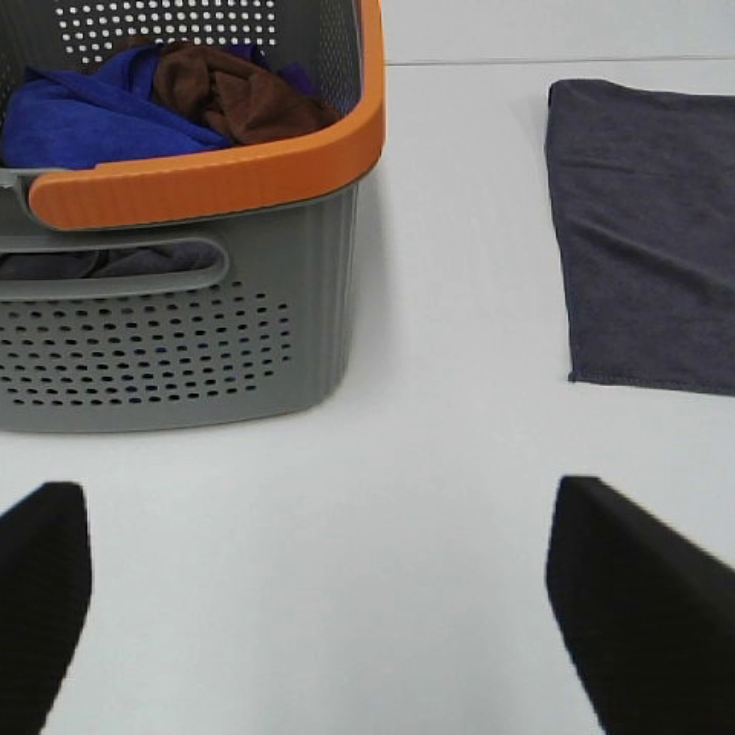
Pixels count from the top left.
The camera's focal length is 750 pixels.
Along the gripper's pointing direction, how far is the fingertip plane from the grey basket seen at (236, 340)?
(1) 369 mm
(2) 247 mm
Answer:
2
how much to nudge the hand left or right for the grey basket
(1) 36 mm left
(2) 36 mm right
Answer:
1
